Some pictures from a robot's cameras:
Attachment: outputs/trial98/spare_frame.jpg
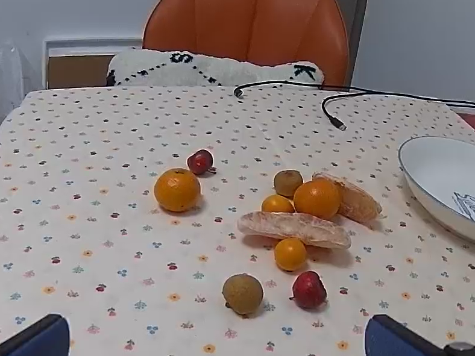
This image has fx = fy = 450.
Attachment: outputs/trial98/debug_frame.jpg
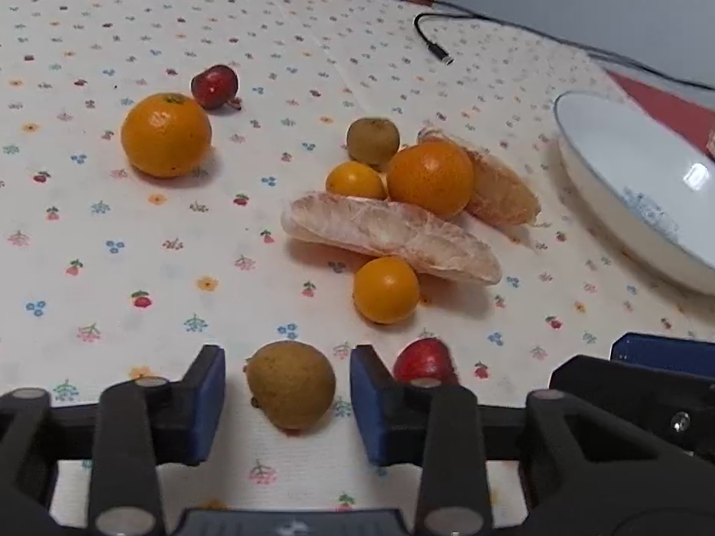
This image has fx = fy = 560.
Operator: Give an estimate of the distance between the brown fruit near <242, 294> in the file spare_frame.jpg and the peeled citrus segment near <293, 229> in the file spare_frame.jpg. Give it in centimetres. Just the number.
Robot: 8.1
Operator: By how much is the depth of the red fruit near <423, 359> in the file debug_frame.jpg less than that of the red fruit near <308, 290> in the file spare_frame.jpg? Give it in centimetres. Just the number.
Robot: 12.7
